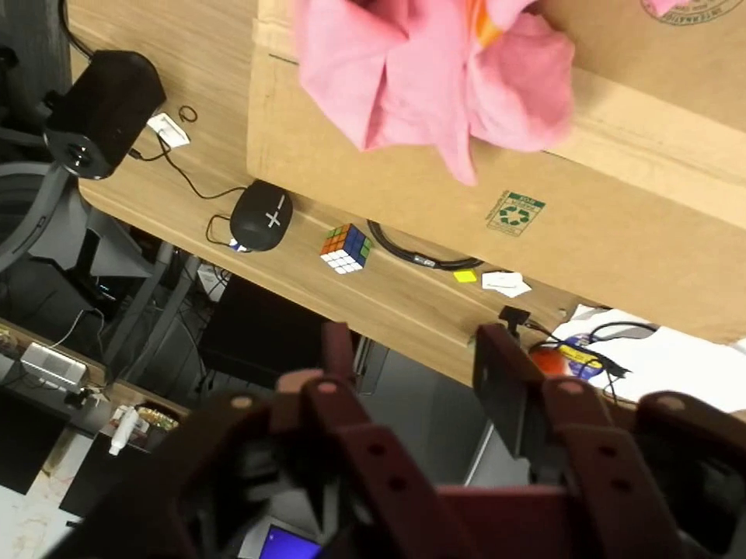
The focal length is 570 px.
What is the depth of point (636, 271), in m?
0.471
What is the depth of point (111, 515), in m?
0.087
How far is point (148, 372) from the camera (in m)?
3.254
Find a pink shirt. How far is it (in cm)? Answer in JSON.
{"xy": [426, 85], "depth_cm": 35.8}
